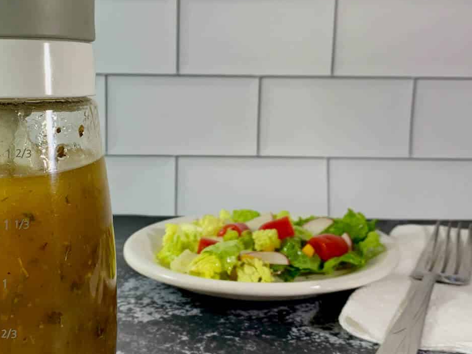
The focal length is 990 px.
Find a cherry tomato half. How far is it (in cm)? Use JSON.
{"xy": [329, 246], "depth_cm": 63.4}
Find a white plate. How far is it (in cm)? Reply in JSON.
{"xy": [257, 292], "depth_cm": 56.8}
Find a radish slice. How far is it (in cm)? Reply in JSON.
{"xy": [267, 257], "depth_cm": 61.3}
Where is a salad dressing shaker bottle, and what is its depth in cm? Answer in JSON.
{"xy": [7, 173], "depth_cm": 43.6}
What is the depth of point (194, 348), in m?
0.544
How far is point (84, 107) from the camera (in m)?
0.459
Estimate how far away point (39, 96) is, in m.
0.431
